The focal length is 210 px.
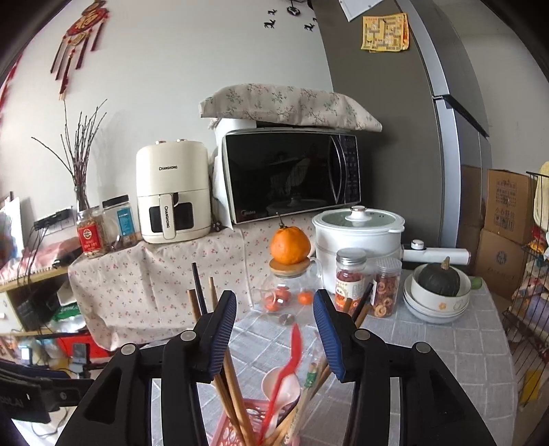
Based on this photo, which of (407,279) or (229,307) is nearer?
(229,307)

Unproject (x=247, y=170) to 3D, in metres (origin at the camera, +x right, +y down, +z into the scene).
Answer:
(-0.074, -0.187, 0.532)

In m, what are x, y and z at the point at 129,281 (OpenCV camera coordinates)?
(-0.428, 0.118, 0.504)

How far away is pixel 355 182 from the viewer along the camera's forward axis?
2.225ft

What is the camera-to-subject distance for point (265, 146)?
20.90 inches

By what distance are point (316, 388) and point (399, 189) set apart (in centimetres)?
80.0

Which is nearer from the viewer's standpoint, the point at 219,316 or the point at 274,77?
the point at 219,316

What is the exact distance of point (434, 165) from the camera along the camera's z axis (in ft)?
1.758

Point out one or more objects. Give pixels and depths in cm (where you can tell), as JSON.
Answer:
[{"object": "pumpkin", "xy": [439, 288], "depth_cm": 31.0}, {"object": "red spoon", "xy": [296, 350]}, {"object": "holder", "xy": [223, 430]}]

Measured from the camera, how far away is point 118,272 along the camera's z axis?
1.600 feet

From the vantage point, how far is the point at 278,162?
0.561 metres

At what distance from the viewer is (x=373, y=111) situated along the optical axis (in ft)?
2.282

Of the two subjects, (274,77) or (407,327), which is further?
(274,77)

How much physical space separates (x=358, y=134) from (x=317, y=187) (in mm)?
429

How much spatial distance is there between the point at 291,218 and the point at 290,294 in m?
0.261

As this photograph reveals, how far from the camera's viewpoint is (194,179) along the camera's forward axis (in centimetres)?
55.2

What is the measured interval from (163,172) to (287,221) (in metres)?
0.398

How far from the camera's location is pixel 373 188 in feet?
2.724
